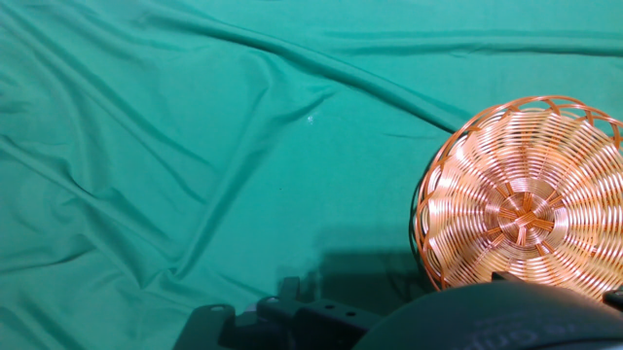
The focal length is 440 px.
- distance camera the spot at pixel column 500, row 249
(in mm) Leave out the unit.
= 415
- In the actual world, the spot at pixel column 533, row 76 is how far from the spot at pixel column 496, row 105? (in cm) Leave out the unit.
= 7.1
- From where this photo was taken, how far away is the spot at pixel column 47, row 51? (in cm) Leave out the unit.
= 42.1
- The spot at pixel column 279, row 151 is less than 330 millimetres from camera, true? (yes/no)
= no
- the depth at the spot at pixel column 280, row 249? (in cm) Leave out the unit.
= 42.5
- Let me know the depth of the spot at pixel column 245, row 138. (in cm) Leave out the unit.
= 42.2
